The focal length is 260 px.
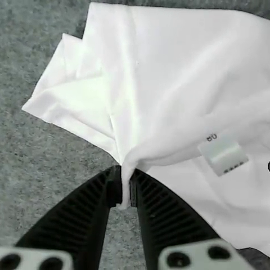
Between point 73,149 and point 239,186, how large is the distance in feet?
0.376

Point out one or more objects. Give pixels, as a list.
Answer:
- neck label (221, 155)

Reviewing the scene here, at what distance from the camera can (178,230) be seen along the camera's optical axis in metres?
0.087

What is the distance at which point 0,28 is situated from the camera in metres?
0.151

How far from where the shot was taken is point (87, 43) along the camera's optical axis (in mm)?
142

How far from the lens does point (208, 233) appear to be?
0.084 meters

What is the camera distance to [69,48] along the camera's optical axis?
147 millimetres

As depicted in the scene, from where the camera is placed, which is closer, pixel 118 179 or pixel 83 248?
pixel 83 248

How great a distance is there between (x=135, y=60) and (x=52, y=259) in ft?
0.346

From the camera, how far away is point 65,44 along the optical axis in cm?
14.7

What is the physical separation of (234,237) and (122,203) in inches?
3.90

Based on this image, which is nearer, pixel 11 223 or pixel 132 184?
pixel 132 184

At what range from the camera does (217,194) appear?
0.170 m

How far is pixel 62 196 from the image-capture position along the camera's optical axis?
0.642ft

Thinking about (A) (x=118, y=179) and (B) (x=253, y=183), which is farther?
(B) (x=253, y=183)

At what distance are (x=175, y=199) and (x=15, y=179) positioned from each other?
137mm

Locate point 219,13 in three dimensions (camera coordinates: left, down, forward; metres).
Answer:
(-0.043, -0.062, 0.130)

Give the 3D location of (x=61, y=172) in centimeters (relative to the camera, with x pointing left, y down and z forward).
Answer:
(5.4, 2.8, 18.7)
